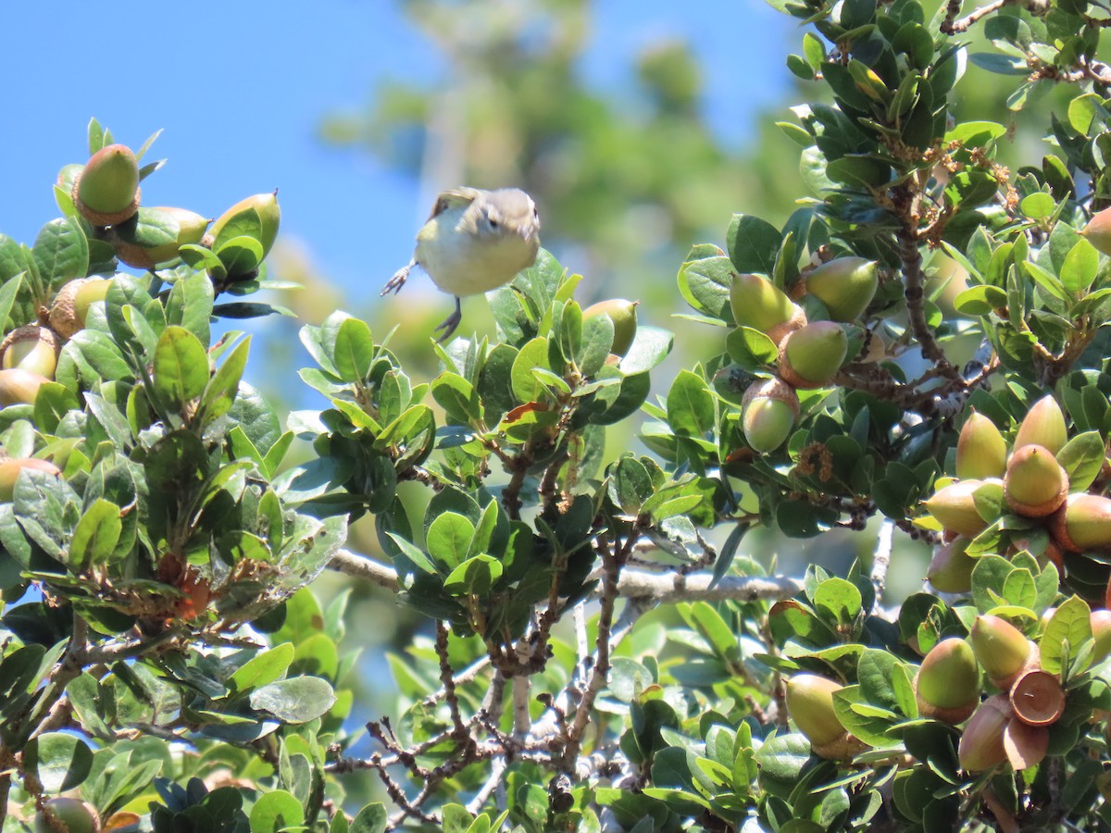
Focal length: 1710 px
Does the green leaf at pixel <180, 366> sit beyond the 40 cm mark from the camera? Yes.
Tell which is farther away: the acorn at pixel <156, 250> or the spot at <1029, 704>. The acorn at pixel <156, 250> is deeper.
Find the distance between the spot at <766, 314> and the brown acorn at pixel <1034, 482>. Just about 12.7 cm.
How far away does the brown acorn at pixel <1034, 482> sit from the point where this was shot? Approximately 52.0 cm.
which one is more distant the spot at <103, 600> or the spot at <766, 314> The farther one is the spot at <766, 314>.
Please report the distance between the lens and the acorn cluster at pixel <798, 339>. 59.4 cm or so.
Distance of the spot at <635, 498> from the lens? 61.8 cm, roughly.
